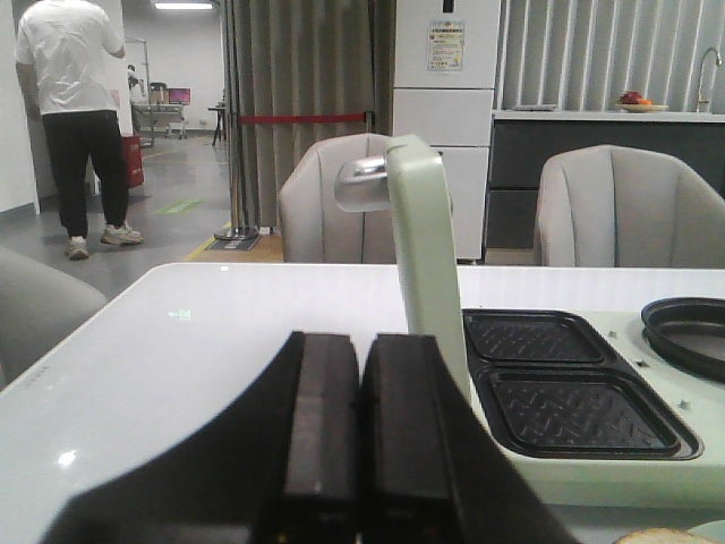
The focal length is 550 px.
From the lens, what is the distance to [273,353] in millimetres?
625

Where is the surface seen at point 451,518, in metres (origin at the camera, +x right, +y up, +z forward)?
(0.011, -0.034, 0.070)

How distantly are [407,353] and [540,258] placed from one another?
125.1cm

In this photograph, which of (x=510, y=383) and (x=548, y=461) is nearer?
(x=548, y=461)

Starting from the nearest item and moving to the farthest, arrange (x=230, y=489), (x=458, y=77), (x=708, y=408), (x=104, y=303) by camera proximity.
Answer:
(x=230, y=489) < (x=708, y=408) < (x=104, y=303) < (x=458, y=77)

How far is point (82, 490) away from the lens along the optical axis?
1.316 feet

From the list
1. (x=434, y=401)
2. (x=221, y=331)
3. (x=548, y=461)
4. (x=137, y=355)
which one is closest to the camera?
(x=434, y=401)

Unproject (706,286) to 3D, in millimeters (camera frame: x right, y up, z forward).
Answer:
(525, -60, 858)

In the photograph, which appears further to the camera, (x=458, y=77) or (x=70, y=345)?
(x=458, y=77)

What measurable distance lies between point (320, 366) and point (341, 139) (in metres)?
1.591

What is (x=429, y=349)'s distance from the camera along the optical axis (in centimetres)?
10.7

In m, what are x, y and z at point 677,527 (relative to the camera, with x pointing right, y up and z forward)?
(0.212, -0.189, 0.376)

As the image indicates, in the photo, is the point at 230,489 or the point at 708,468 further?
the point at 708,468

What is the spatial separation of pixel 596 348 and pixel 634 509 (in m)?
0.150

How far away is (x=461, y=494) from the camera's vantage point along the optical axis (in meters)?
0.071

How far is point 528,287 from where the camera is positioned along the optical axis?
844 mm

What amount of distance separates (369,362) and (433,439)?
0.085 ft

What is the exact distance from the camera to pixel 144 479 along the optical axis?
0.068 m

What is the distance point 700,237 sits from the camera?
1.301 metres

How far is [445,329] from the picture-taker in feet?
1.078

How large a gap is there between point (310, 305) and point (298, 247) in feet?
2.641

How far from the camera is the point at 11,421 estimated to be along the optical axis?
49.0cm

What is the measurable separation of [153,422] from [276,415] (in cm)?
45.8
